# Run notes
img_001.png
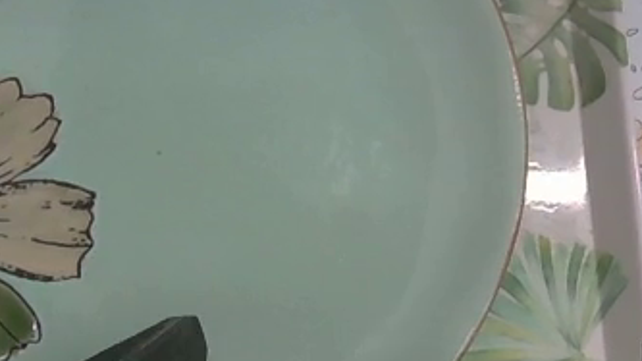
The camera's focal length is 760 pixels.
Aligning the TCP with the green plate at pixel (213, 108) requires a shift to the left.
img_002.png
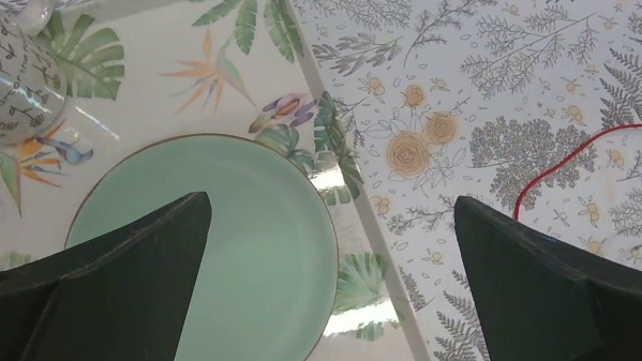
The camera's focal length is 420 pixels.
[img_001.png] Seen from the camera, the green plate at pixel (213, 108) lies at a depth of 22.1 centimetres.
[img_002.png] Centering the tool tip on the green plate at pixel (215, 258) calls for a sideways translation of 9.0 centimetres left.
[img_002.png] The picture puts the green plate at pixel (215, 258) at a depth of 32.2 centimetres.
